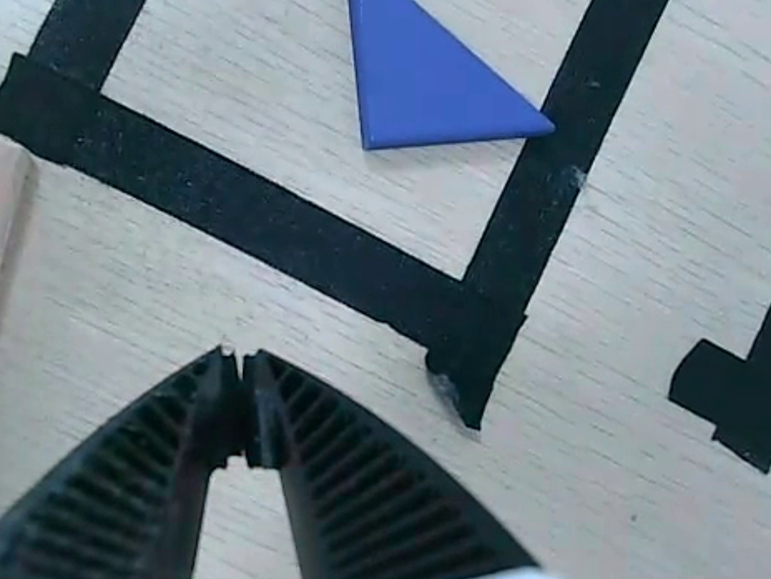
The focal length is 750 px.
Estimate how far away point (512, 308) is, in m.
0.191
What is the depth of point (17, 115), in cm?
17.9
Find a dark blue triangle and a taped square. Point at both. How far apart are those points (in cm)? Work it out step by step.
Dark blue triangle: pixel (426, 69), depth ≈ 18.2 cm
Taped square: pixel (225, 198), depth ≈ 18.4 cm
Offset across the image ≈ 5.8 cm
Depth offset = 18.4 − 18.2 = 0.2 cm
Straight-line distance = √(offset across the image² + depth offset²) = √(5.8² + 0.2²) = 5.8 cm
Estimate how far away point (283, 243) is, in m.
0.185
